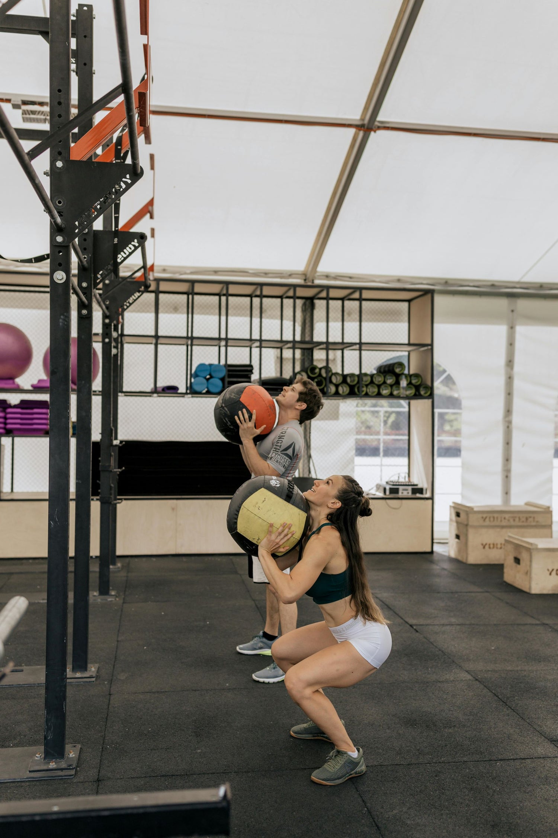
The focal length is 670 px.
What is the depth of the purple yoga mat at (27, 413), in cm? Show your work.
Opposite edges: (6, 413), (49, 414)
Real size ~ 39.5 cm
Size in the image = sqrt((49 - 6)**2 + (414 - 413)**2) = 43 px
Distance from the camera = focal length * real size / size in the image = 670 * 39.5 / 43 = 615.5 cm
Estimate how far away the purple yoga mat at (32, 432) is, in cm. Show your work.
Opposite edges: (11, 431), (48, 431)
Real size ~ 33.8 cm
Size in the image = 48 - 11 = 37 px
Distance from the camera = focal length * real size / size in the image = 670 * 33.8 / 37 = 612.1 cm
